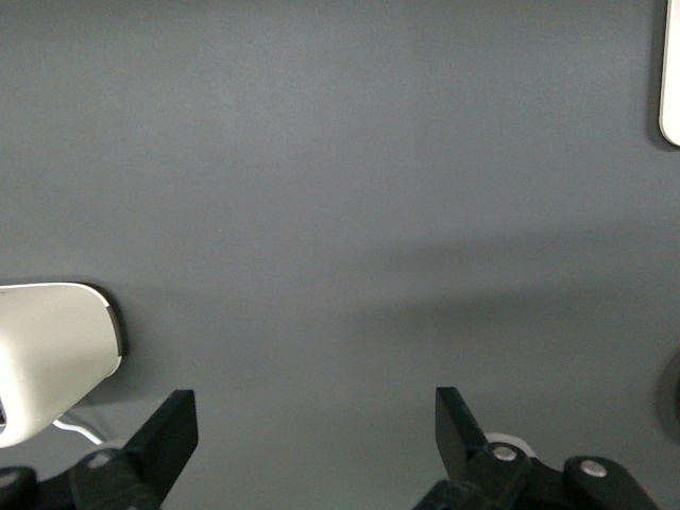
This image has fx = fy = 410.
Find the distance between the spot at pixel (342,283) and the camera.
0.516 metres

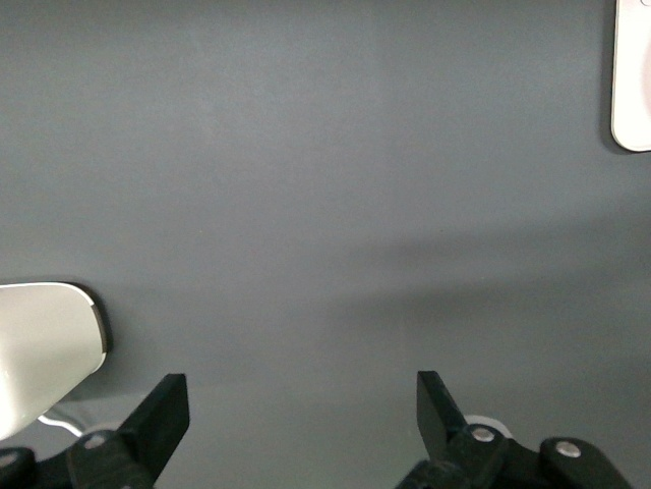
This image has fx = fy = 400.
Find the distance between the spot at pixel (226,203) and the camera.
0.500 metres

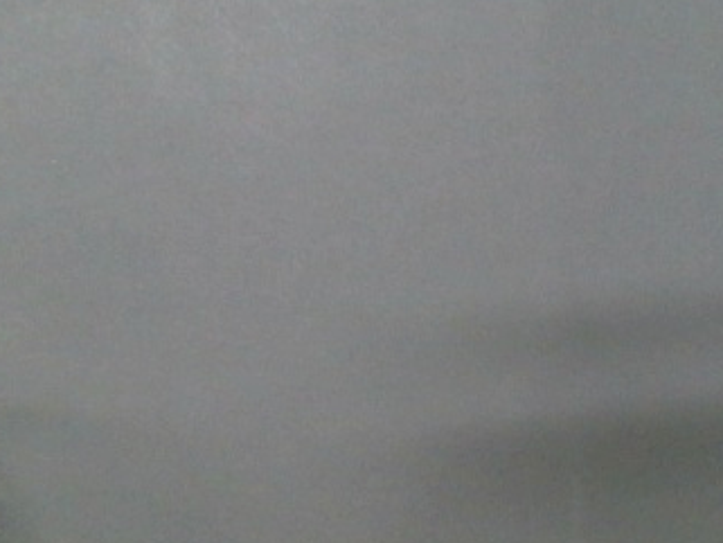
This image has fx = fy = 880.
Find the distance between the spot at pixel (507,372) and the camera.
0.514 metres

